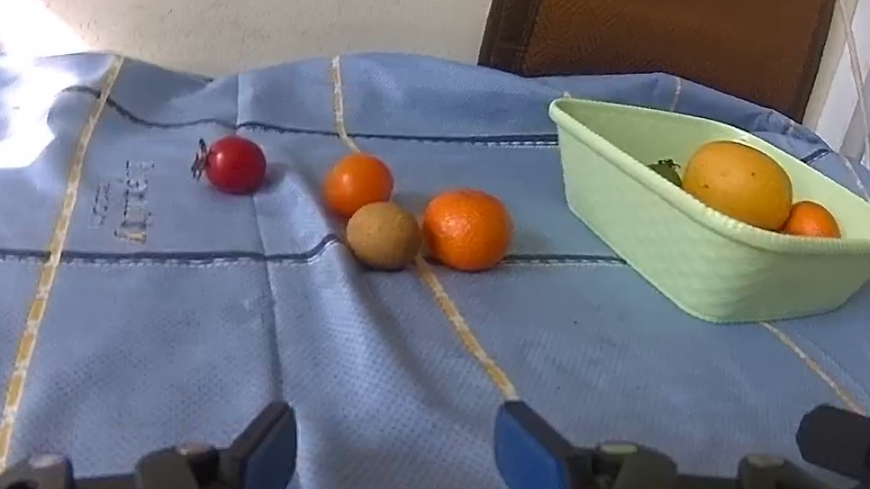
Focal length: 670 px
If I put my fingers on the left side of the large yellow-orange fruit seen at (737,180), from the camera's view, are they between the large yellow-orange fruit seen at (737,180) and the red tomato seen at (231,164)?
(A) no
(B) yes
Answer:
(B)
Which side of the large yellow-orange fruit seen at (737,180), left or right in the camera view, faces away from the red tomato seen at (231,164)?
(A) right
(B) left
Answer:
(A)
